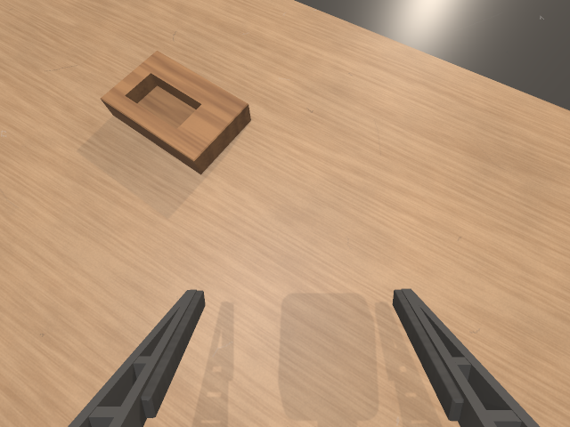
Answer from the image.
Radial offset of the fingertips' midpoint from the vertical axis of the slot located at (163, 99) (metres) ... 0.123 m
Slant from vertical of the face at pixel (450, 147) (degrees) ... 90 degrees
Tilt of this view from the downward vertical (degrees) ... 22 degrees
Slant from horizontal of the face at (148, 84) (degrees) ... 90 degrees
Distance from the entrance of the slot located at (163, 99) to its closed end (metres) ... 0.009 m
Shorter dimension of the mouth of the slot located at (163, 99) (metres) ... 0.019 m
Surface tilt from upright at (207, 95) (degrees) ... 90 degrees
